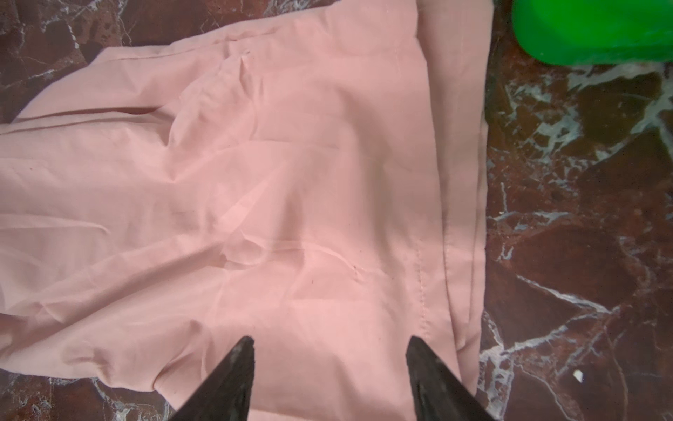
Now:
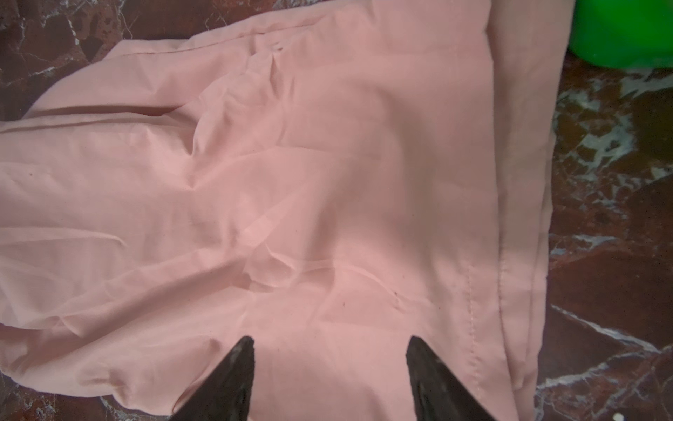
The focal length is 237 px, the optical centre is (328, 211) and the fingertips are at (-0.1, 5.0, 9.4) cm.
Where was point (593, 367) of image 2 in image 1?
[555, 329]
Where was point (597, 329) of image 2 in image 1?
[556, 295]
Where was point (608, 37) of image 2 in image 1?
[549, 37]
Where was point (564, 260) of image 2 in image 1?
[526, 234]
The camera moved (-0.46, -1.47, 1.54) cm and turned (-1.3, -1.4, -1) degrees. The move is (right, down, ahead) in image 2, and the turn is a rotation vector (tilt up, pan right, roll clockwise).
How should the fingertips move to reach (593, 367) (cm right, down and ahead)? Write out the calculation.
Match in image 1: (555, 329)
Lens distortion: small
Corrected for the turn = (555, 329) rotated by (1.3, 1.4, 1) degrees = (562, 329)
Parallax in y = 329 - 367 = -38 px
Pixels from centre = 329 - 211 = 118 px
Depth = (focal length * move down - pixels from centre * move ahead) / parallax = (237 * (-1.47) - 118 * 1.54) / (-38) = (-348.39 - 181.72) / (-38) = -530.11 / (-38) = 14.0 cm
Right of the camera ≈ 15.8 cm
Down from the camera ≈ 8.7 cm
From the fingertips = (right, down, depth) - fingertips = (15.8, 8.7, 14.0) - (-0.1, 5.0, 9.4) = (15.9, 3.7, 4.6) cm
Between the fingers? no
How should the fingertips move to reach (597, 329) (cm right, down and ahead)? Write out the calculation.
Match in image 1: (556, 295)
Lens distortion: small
Corrected for the turn = (556, 295) rotated by (1.3, 1.4, 1) degrees = (564, 295)
Parallax in y = 295 - 329 = -34 px
Pixels from centre = 295 - 211 = 84 px
Depth = (focal length * move down - pixels from centre * move ahead) / parallax = (237 * (-1.47) - 84 * 1.54) / (-34) = (-348.39 - 129.36) / (-34) = -477.75 / (-34) = 14.1 cm
Right of the camera ≈ 16.1 cm
Down from the camera ≈ 6.6 cm
From the fingertips = (right, down, depth) - fingertips = (16.1, 6.6, 14.1) - (-0.1, 5.0, 9.4) = (16.2, 1.6, 4.7) cm
Between the fingers? no
